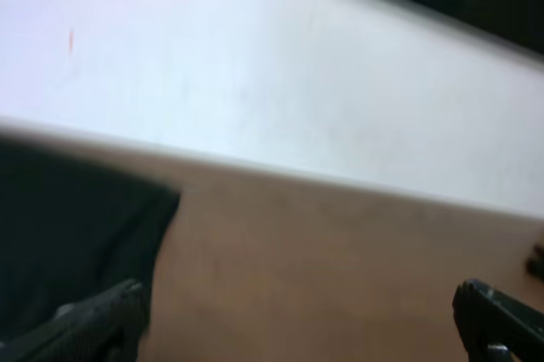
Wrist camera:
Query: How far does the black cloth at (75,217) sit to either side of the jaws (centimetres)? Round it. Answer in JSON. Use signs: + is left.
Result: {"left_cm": 23}
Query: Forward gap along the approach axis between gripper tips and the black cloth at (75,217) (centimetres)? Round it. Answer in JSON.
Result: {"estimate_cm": 20}
